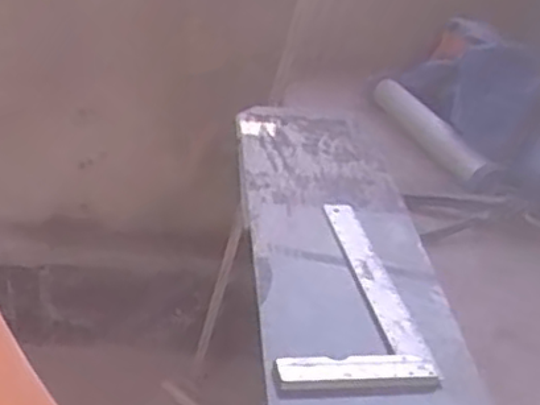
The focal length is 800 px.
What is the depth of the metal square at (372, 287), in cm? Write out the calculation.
Edges: (347, 204), (347, 390)
Real size ≈ 21.8 cm
Apparent size = 390 − 204 = 186 px
Depth = focal length × real size ÷ apparent size = 800 × 21.8 ÷ 186 = 93.8 cm
